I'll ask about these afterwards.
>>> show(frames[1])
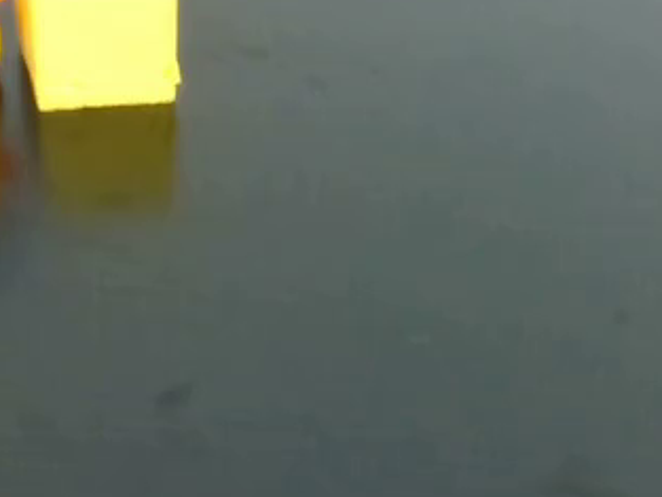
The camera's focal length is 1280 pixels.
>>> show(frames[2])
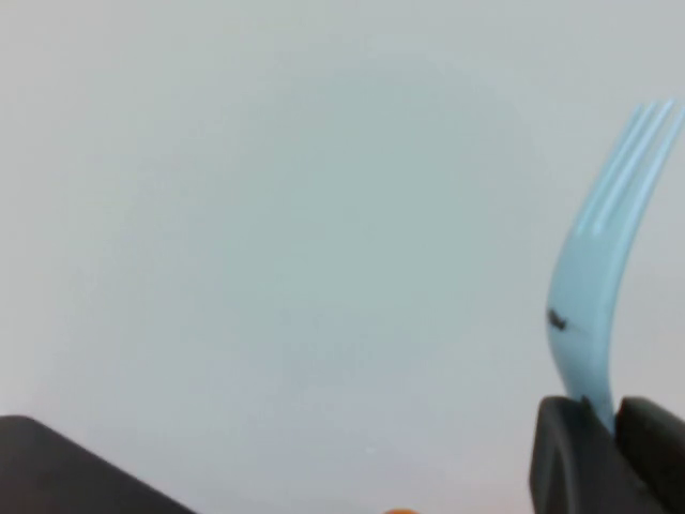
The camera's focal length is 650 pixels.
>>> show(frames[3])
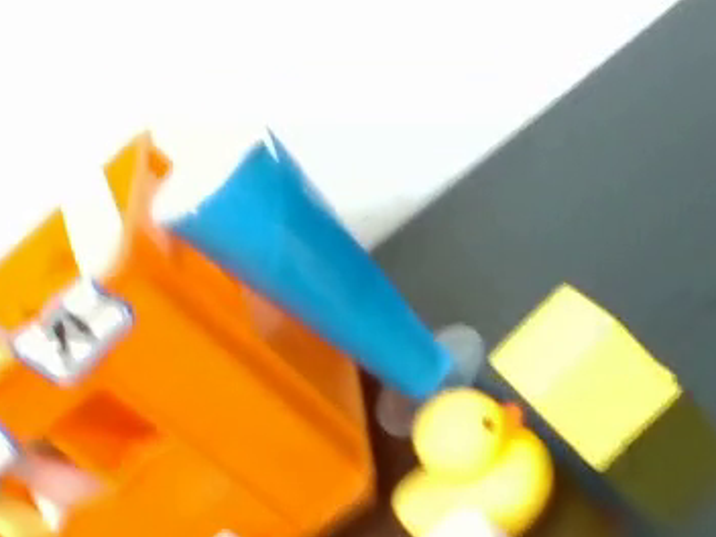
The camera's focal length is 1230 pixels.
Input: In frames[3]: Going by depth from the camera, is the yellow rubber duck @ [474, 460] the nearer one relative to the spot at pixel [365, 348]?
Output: yes
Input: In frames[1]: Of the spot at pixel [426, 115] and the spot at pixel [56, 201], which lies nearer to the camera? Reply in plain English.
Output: Looks like the spot at pixel [56, 201].
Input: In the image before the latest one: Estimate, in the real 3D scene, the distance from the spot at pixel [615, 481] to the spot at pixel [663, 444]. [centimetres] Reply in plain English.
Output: Looks like 1.5cm.
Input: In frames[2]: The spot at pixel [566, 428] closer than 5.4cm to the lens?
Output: no
